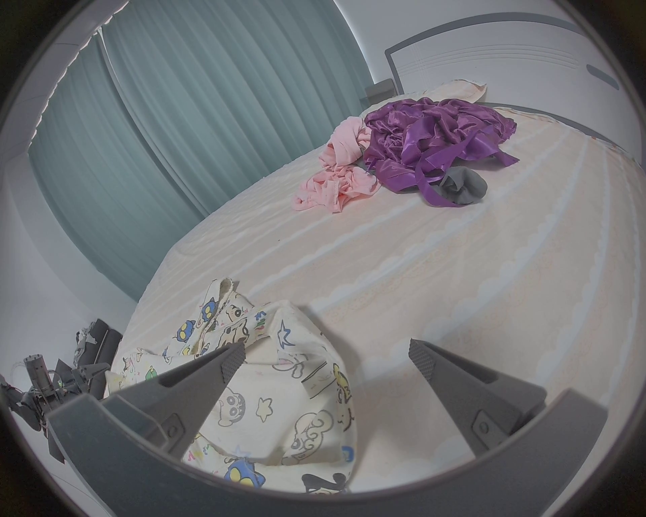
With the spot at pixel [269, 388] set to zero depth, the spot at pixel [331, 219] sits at 145 mm.
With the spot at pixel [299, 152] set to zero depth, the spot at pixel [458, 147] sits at -1050 mm.
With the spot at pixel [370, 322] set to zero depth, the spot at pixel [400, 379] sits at -40 mm.
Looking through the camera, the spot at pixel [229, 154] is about 1088 mm away.
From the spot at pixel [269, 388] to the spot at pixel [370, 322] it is 110 mm.
